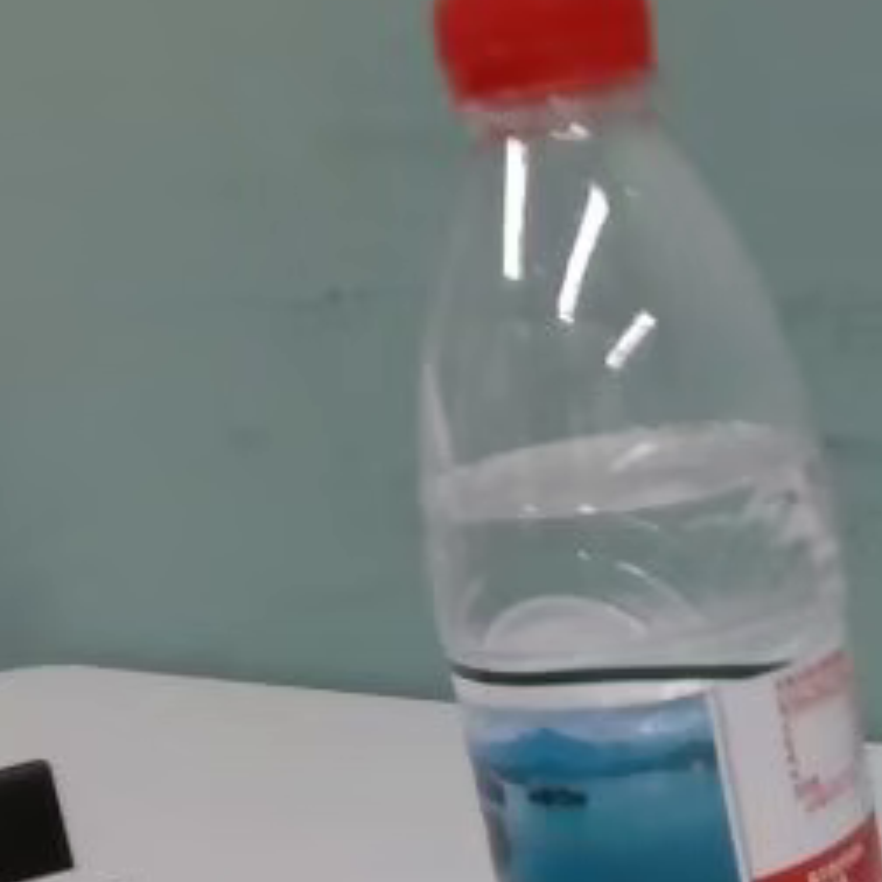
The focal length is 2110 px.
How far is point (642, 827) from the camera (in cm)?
31.1
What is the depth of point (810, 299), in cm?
65.2
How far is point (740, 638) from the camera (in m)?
0.310
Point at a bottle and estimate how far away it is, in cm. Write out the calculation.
Position in the image: (631, 516)
Endpoints: (445, 649), (846, 588)
Span in the image = √((846 − 445)² + (649 − 588)²) = 406 px
Physical span ≈ 6.3 cm
Depth = focal length × physical span / span in the image = 2110 × 6.3 / 406 = 32.7 cm
